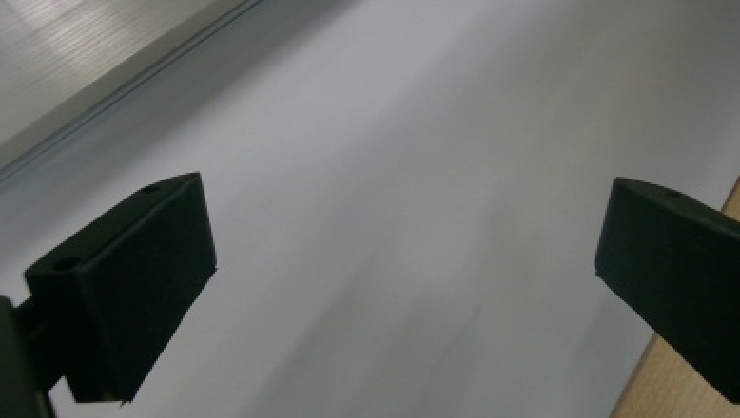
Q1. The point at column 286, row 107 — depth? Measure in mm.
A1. 189 mm

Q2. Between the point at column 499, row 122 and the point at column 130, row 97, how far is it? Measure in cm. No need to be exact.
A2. 18 cm

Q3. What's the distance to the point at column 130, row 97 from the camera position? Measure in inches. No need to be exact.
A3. 8 in

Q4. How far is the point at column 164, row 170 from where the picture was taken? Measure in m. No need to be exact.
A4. 0.18 m

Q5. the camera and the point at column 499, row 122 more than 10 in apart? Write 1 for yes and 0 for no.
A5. 0

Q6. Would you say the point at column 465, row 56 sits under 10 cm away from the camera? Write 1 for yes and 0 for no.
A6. 0

